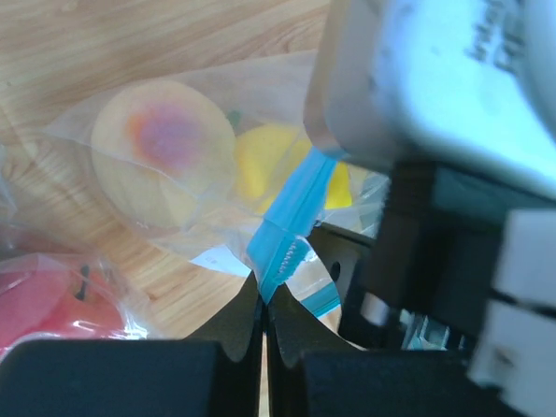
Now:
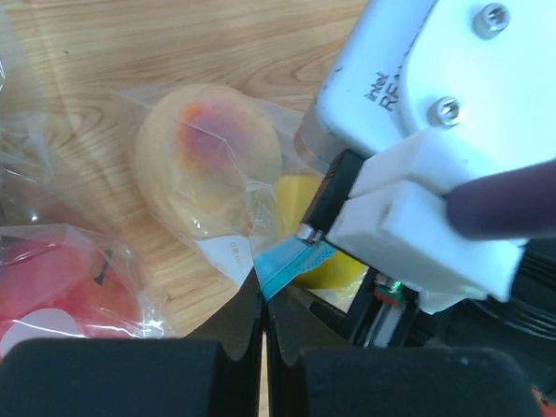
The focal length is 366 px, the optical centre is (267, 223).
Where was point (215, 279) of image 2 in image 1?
[195, 273]
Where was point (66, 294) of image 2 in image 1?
[49, 315]
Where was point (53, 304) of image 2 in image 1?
[38, 327]
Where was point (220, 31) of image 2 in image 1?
[156, 38]
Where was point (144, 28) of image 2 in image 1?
[81, 48]
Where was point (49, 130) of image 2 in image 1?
[9, 161]
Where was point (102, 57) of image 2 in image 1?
[45, 83]
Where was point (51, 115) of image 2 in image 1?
[8, 147]
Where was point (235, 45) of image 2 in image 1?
[174, 50]
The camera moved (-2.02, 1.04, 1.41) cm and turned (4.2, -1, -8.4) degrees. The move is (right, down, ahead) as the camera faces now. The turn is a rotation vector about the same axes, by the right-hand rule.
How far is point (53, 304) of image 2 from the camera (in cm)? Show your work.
Same point in image 1: (38, 327)
Lens distortion: small
Corrected for the turn = (38, 327) rotated by (-4.2, 1, 8.4) degrees = (27, 320)
Parallax in x = 27 - 53 = -26 px
Pixels from centre = 27 - 267 = -240 px
Depth = (focal length · move right - pixels from centre · move ahead) / parallax = (366 · (-2.02) - (-240) · 1.41) / (-26) = (-739.32 - (-338.4)) / (-26) = -400.92 / (-26) = 15.4 cm
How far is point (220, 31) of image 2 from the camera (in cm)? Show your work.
Same point in image 1: (156, 38)
Lens distortion: small
Corrected for the turn = (156, 38) rotated by (-4.2, 1, 8.4) degrees = (192, 58)
Parallax in x = 192 - 220 = -28 px
Pixels from centre = 192 - 267 = -75 px
Depth = (focal length · move right - pixels from centre · move ahead) / parallax = (366 · (-2.02) - (-75) · 1.41) / (-28) = (-739.32 - (-105.75)) / (-28) = -633.57 / (-28) = 22.6 cm
